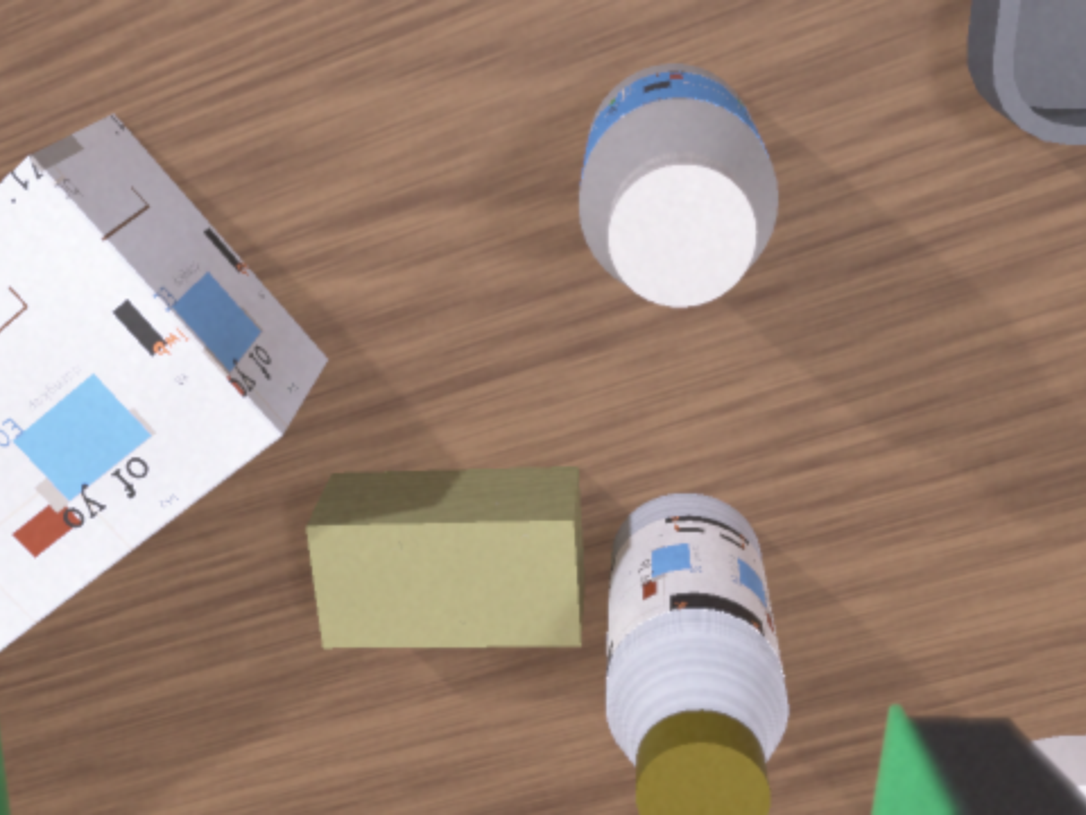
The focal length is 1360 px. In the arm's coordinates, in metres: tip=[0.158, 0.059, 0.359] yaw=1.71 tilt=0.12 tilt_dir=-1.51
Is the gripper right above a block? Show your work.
Block: pixel (449, 558)
Spot straight below the gripper: (580, 109)
Gap right in the picture ≈ -0.029 m
Gap up in the picture ≈ -0.119 m
Picture right, in the arm's axes = (cos(yaw), sin(yaw)) = (cos(1.71), sin(1.71)) = (-0.139, 0.990)
Picture up, in the arm's axes = (-sin(yaw), cos(yaw)) = (-0.990, -0.139)
Move = gap right × picture right + gap up × picture up = -0.029 × (-0.139, 0.990) + (-0.119) × (-0.990, -0.139) = (0.122, -0.012) m
Target = tip + move = (0.158, 0.059) + (0.122, -0.012) = (0.280, 0.047) m
Length of the move = √(0.122² + (-0.012)²) = 0.123 m
Lined up (within 0.02 m)? 0.123 ≥ 0.02, so no
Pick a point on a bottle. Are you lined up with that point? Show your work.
Bottle: pixel (677, 186)
Spot straight below the gripper: (580, 109)
Gap right in the picture ≈ 0.023 m
Gap up in the picture ≈ 0.002 m
Picture right, in the arm's axes = (cos(yaw), sin(yaw)) = (cos(1.71), sin(1.71)) = (-0.139, 0.990)
Picture up, in the arm's axes = (-sin(yaw), cos(yaw)) = (-0.990, -0.139)
Move = gap right × picture right + gap up × picture up = 0.023 × (-0.139, 0.990) + 0.002 × (-0.990, -0.139) = (-0.005, 0.022) m
Target = tip + move = (0.158, 0.059) + (-0.005, 0.022) = (0.153, 0.081) m
Length of the move = √((-0.005)² + 0.022²) = 0.023 m
Lined up (within 0.02 m)? 0.023 ≥ 0.02, so no
